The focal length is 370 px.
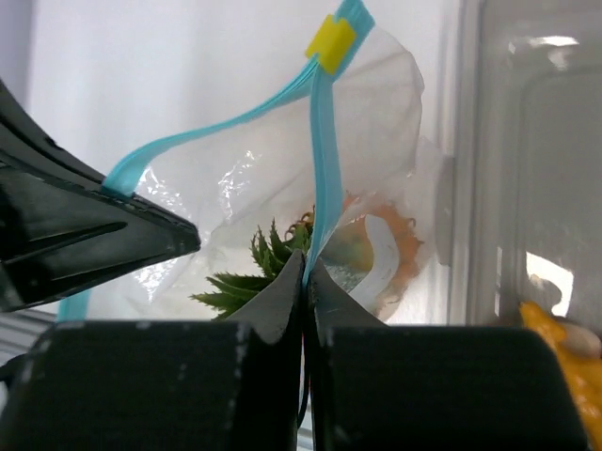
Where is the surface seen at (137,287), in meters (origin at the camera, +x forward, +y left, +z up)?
(0.544, 0.249, -0.090)

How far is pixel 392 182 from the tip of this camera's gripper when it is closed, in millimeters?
280

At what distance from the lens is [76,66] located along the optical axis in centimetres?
64.0

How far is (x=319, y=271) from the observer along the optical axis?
12.0 cm

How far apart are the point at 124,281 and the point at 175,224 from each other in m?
0.43

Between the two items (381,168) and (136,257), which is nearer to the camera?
(136,257)

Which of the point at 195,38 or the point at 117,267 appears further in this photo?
the point at 195,38

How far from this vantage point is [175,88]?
1.790 ft

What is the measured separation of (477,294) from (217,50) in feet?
1.52

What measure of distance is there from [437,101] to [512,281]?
20.4 cm

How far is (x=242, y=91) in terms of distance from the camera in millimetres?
498

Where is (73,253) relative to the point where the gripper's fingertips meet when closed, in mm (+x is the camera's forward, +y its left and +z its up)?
(27, 111, 5)

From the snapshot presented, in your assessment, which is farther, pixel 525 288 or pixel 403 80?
pixel 403 80

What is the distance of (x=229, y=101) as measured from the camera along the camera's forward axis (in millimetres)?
505

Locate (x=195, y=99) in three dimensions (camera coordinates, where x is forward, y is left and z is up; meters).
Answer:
(0.529, 0.159, 0.186)

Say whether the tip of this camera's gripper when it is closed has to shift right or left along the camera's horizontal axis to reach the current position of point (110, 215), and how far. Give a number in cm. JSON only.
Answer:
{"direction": "left", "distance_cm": 9.2}

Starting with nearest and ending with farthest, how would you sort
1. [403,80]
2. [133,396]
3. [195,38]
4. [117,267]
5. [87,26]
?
[133,396]
[117,267]
[403,80]
[195,38]
[87,26]

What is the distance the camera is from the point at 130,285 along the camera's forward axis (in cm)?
55.1

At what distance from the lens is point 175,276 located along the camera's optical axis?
0.51 metres

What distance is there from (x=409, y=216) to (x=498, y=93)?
0.15m

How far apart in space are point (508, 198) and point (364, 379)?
1.281 ft

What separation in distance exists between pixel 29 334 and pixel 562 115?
84.1 cm

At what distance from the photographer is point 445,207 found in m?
0.39

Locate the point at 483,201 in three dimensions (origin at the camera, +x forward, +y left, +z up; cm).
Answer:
(37.4, -18.2, 2.7)

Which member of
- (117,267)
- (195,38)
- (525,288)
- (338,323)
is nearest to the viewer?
(338,323)

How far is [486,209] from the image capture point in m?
0.37

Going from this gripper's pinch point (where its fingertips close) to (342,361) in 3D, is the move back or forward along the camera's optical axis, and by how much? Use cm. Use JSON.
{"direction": "back", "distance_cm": 11.5}
